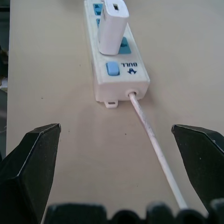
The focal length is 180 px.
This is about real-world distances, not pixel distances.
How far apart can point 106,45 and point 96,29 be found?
0.050m

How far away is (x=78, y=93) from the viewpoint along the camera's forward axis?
22.4cm

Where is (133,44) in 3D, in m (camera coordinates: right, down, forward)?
(0.026, -0.082, 0.224)

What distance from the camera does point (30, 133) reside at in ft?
0.242

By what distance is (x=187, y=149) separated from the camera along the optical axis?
91 mm

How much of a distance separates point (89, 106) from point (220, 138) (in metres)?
0.159

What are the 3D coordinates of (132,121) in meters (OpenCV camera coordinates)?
(0.024, 0.011, 0.214)

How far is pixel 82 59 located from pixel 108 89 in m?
0.090

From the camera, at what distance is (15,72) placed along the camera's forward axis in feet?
0.749

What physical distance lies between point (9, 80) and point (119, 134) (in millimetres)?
150

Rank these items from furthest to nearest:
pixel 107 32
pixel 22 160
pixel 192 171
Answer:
1. pixel 107 32
2. pixel 192 171
3. pixel 22 160

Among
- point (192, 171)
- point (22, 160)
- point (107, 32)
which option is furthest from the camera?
point (107, 32)

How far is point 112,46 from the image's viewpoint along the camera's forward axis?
194mm

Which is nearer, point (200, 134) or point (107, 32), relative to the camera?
point (200, 134)

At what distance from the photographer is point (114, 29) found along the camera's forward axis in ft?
0.588

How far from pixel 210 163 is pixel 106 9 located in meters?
0.157

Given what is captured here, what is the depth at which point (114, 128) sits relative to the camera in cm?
20.5

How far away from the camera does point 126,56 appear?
0.208m

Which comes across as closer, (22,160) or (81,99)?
(22,160)

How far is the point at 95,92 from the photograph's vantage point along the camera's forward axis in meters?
0.202

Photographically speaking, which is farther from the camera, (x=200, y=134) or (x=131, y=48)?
(x=131, y=48)

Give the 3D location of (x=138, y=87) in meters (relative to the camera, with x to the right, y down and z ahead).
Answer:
(0.028, -0.027, 0.198)

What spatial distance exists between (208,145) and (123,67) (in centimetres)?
14.0
